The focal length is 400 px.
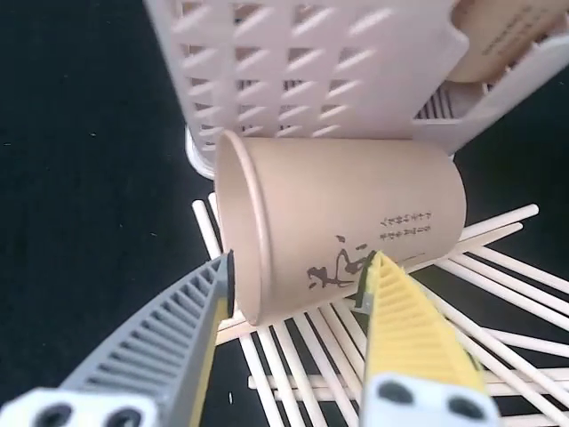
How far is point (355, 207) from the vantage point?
142 mm

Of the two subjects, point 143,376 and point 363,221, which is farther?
point 363,221

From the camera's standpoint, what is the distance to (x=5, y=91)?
0.244m

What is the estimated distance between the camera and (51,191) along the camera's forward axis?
22.3 centimetres

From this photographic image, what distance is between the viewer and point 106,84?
25.0 centimetres

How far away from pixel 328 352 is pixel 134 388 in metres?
0.139

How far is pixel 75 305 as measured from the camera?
0.661 ft

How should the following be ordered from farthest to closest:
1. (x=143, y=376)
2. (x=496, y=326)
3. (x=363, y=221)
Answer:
(x=496, y=326) > (x=363, y=221) > (x=143, y=376)

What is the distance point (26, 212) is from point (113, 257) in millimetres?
55

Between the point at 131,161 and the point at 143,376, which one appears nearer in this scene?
the point at 143,376

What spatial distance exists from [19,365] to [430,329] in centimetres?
19.1

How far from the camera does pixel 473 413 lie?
0.073m

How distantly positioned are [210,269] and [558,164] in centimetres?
23.7

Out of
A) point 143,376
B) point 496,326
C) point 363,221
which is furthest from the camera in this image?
point 496,326

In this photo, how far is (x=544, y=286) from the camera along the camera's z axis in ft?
0.721

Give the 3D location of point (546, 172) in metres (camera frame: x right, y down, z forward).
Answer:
(0.160, -0.025, 0.247)

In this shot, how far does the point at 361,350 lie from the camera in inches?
7.93

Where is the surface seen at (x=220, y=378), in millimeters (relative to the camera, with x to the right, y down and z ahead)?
(-31, 79, 193)

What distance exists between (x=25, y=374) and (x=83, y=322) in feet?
0.109

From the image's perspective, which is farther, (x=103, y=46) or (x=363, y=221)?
(x=103, y=46)

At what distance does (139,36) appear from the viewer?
265 millimetres

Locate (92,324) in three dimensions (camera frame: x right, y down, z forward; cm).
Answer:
(-9.5, 5.5, 19.9)

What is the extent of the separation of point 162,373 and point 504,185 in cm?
22.9
